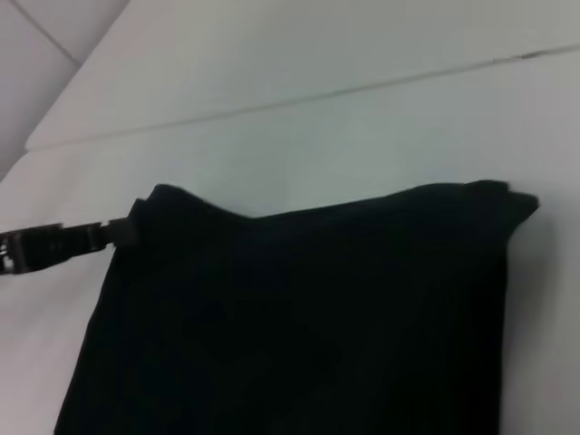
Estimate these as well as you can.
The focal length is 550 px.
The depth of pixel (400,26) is 45 cm.
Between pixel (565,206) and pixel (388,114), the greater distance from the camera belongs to pixel (388,114).
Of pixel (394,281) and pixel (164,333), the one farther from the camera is pixel (164,333).
